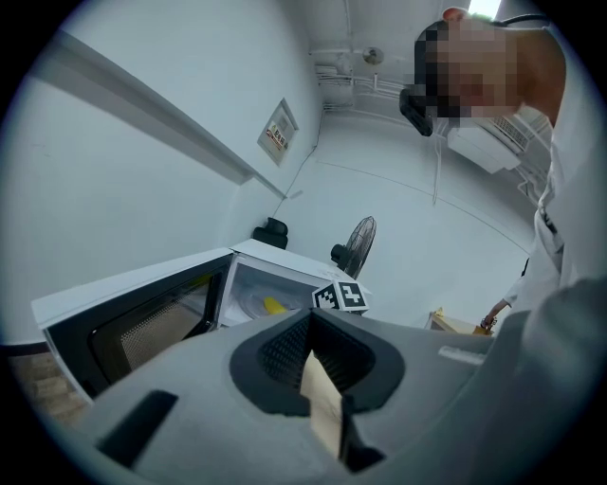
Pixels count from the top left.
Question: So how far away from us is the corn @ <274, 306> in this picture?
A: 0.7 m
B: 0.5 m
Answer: B

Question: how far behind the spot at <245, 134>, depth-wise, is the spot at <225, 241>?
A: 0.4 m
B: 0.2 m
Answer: A

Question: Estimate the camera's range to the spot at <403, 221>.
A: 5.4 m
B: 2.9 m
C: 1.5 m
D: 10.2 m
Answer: C

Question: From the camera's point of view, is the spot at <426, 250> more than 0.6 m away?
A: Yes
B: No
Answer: A

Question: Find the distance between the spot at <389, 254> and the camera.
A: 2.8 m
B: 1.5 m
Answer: B

